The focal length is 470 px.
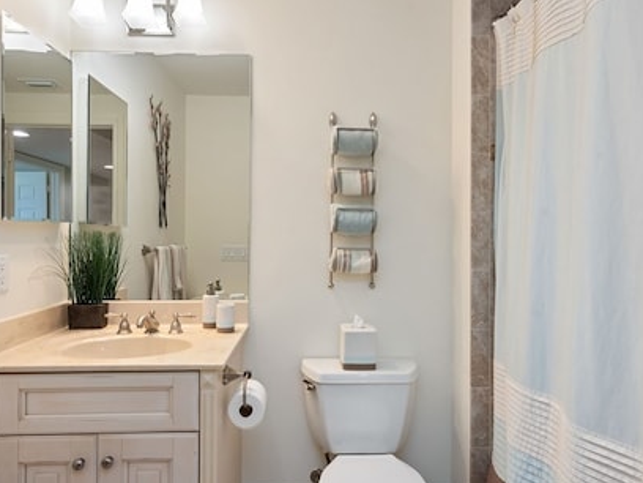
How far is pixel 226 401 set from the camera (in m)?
1.54

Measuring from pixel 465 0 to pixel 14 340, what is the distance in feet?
6.75

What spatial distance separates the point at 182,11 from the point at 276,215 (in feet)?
2.98

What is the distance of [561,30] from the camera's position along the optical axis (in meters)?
1.26

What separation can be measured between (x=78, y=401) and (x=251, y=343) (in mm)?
767

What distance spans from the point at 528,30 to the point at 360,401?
141 centimetres

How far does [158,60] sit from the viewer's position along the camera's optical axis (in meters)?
2.00

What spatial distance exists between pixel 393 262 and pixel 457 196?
1.27ft

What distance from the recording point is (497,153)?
1.72 m

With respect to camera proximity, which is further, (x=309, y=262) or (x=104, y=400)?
(x=309, y=262)

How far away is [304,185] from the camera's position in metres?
2.02

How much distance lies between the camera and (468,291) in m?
1.84

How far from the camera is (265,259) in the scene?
202 centimetres

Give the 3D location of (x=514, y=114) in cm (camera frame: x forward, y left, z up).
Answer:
(154, -63, 42)

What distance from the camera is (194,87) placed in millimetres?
2000

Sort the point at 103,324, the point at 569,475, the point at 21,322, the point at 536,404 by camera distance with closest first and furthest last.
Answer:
the point at 569,475
the point at 536,404
the point at 21,322
the point at 103,324

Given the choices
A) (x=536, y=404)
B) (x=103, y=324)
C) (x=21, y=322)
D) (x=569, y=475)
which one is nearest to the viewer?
(x=569, y=475)

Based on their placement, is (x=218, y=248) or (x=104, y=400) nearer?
(x=104, y=400)

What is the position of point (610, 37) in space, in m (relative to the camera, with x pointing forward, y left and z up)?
(1.02, -0.63, 0.45)

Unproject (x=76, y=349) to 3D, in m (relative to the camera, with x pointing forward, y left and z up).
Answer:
(1.64, 0.85, -0.37)

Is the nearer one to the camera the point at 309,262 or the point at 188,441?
the point at 188,441

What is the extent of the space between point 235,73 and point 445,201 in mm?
1048

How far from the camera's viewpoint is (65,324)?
1929 millimetres
